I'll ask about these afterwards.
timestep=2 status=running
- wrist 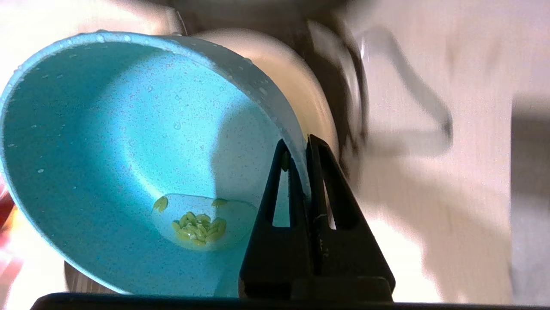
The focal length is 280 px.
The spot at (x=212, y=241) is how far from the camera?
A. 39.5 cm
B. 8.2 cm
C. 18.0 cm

C.

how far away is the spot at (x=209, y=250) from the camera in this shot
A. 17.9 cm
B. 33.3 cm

A.

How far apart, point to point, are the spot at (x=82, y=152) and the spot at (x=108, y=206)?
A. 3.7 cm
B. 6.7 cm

A.

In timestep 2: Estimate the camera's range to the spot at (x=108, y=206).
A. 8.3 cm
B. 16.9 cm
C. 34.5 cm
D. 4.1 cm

B.

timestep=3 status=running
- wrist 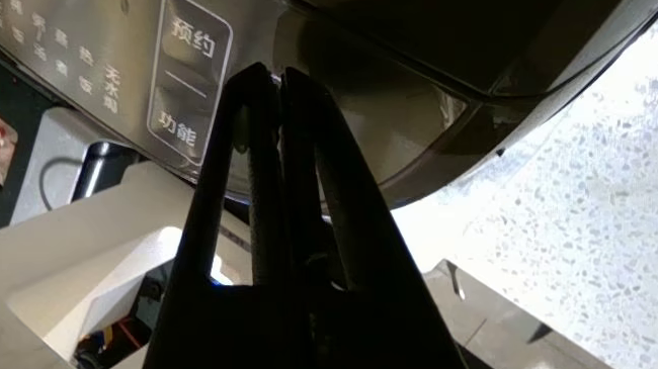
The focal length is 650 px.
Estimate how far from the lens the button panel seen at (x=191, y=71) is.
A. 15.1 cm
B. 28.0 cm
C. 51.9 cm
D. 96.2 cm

A.

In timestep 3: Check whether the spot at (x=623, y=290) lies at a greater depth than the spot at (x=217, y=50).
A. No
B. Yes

B.

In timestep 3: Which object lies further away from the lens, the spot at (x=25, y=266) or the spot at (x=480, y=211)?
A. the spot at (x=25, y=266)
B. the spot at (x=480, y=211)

B.

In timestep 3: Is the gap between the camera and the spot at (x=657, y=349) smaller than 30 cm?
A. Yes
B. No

B.

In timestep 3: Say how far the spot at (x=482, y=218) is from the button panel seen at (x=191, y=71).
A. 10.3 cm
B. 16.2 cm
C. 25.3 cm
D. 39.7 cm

C.

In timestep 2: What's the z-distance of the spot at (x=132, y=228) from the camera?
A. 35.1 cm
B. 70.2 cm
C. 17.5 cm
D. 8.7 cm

C.

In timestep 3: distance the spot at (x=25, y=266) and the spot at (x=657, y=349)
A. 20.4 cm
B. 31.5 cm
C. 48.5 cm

B.

